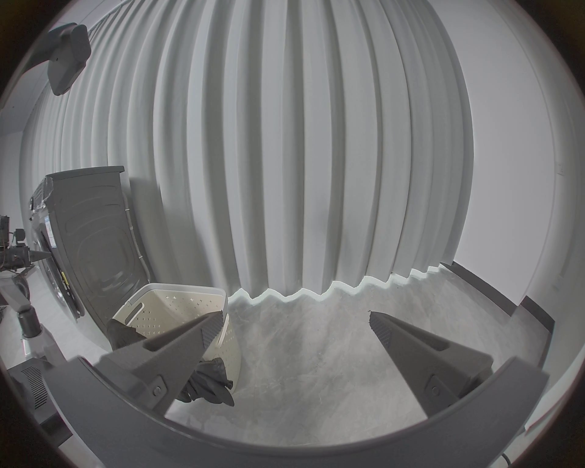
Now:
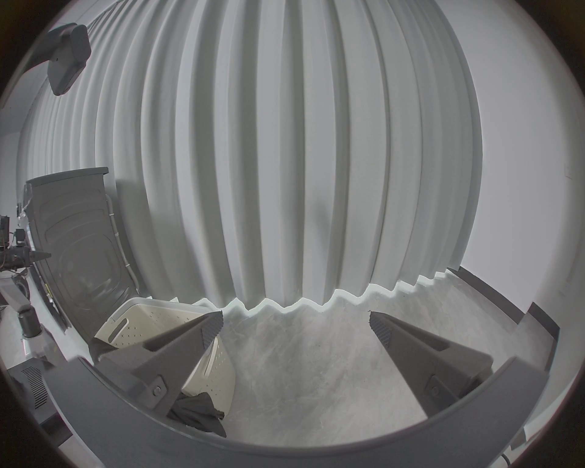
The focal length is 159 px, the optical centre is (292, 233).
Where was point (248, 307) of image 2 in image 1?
[252, 296]
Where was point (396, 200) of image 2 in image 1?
[387, 197]
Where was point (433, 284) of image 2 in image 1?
[426, 277]
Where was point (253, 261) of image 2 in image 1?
[258, 253]
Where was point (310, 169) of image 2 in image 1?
[309, 170]
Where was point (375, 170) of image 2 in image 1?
[367, 171]
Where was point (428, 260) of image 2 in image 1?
[421, 255]
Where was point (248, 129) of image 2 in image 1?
[254, 134]
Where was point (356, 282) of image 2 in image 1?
[352, 274]
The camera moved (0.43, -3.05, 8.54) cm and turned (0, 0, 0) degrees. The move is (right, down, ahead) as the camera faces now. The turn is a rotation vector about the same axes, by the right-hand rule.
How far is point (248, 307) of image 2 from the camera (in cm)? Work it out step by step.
Match in image 1: (252, 296)
Lens distortion: too large to triangulate
Estimated depth ≈ 80.2 cm
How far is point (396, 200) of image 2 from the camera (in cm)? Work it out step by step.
Match in image 1: (387, 197)
Lens distortion: too large to triangulate
Estimated depth ≈ 73.1 cm
